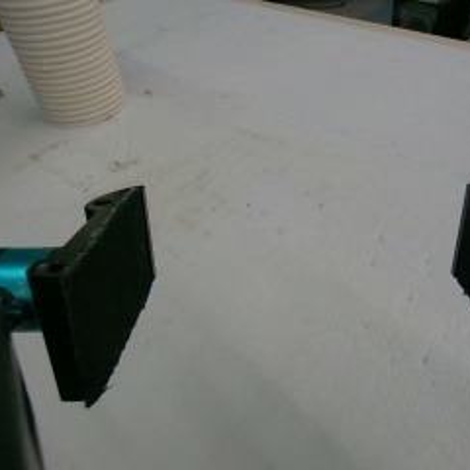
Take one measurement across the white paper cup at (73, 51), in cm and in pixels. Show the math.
Actual span ≈ 6.6 cm
Endpoints: (22, 67), (107, 42)
Apparent span = √((107 − 22)² + (67 − 42)²) = 89 px
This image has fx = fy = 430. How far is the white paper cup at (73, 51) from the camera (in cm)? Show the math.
Distance from the camera = focal length × actual span / apparent span = 430 × 6.6 / 89 = 31.9 cm
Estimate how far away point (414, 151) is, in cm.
29.3
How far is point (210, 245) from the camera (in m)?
0.239
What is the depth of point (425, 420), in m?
0.163
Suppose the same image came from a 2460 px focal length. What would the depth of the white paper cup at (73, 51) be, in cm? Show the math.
Distance from the camera = focal length × actual span / apparent span = 2460 × 6.6 / 89 = 182.4 cm
